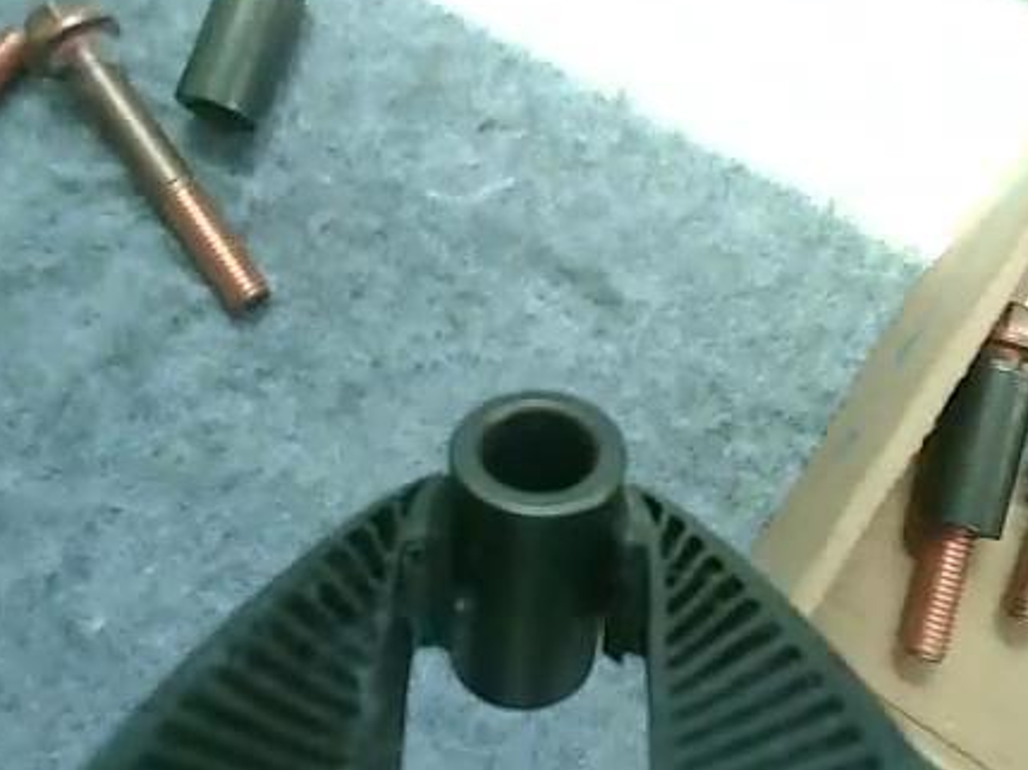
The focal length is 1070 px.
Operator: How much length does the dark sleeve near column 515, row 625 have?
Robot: 3.9 cm
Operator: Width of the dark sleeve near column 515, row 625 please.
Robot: 1.9 cm
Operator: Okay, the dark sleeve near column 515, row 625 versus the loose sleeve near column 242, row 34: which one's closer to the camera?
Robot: The dark sleeve
